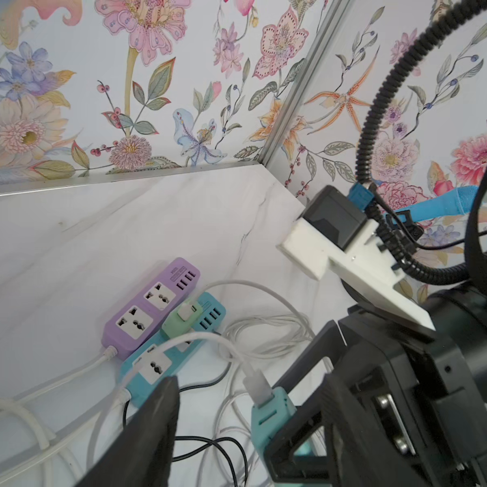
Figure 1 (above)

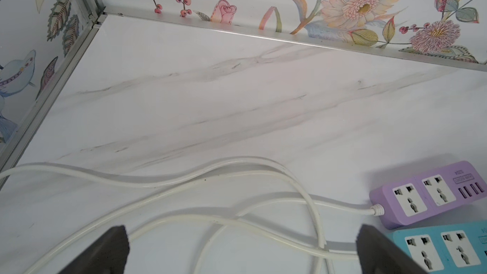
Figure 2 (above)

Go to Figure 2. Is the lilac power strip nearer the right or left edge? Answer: right
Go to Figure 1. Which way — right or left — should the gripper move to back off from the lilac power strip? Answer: right
